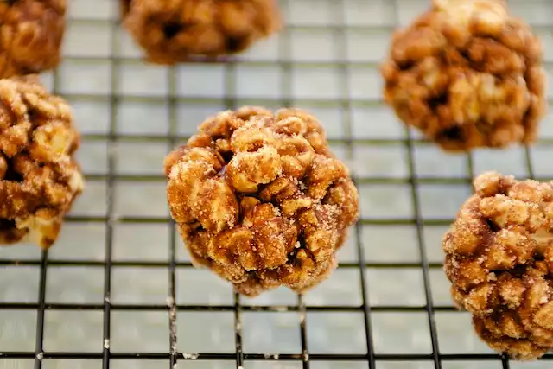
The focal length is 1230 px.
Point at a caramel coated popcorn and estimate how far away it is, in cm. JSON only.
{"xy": [262, 199], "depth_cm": 29.1}
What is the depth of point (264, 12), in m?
0.34
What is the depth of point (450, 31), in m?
0.33
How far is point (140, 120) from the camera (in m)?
0.37
